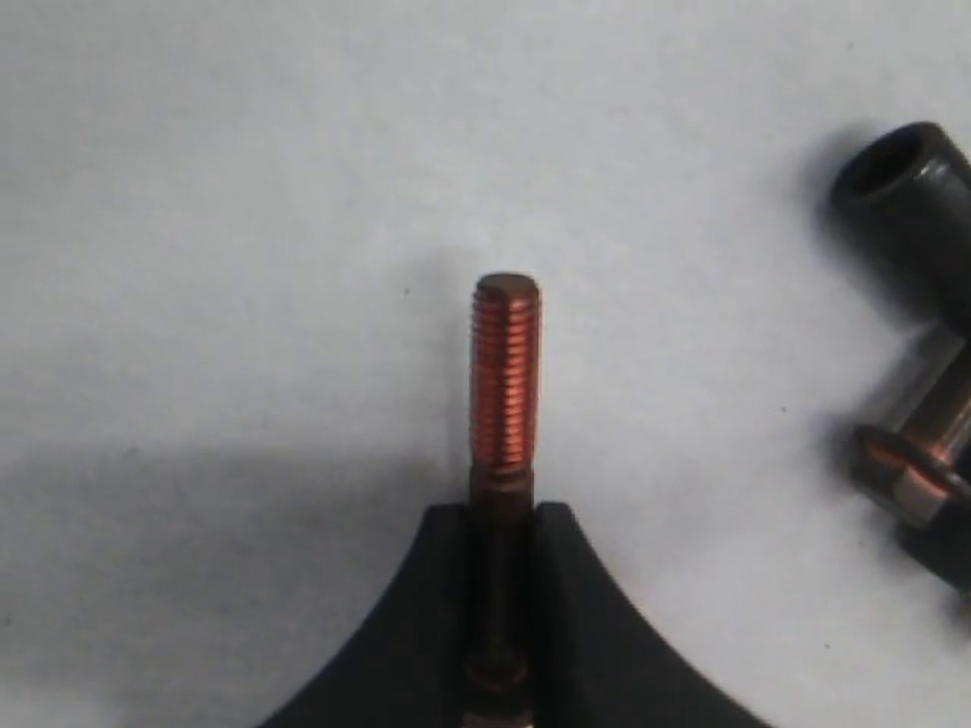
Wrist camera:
What length does the long copper-coloured bolt at column 507, row 307 have? In m, please.
Answer:
0.062 m
